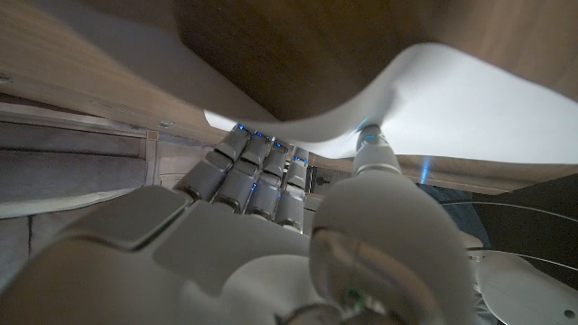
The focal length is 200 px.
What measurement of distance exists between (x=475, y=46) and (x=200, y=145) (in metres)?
0.724

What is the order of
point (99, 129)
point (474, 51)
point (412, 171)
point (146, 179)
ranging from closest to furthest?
point (474, 51) → point (412, 171) → point (99, 129) → point (146, 179)

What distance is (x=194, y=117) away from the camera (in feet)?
0.836

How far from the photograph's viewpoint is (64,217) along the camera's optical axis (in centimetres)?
45.8

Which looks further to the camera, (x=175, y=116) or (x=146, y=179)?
(x=146, y=179)

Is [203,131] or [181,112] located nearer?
[181,112]

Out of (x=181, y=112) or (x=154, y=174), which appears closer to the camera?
(x=181, y=112)

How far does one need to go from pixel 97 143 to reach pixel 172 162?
0.576 feet

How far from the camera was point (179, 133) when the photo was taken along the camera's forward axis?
50.7cm

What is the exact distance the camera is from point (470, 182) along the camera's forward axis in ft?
1.162

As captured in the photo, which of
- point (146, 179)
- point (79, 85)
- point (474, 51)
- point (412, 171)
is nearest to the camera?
point (474, 51)

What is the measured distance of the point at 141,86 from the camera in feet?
0.527

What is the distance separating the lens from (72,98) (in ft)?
0.961

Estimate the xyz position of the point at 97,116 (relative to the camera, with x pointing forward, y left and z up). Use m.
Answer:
(0.493, 0.476, 0.119)

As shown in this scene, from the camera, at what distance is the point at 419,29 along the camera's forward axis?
2.18 inches

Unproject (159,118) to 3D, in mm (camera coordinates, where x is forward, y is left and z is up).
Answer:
(323, 211, 75)

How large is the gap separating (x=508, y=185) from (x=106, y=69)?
490 mm

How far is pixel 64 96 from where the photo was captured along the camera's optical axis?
281 mm

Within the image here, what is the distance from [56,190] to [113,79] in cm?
48.4

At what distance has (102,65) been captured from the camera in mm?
130

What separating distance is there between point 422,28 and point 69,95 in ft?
1.289

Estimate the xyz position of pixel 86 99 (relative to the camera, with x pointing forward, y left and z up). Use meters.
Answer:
(0.276, 0.282, 0.089)

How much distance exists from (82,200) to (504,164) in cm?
75.9
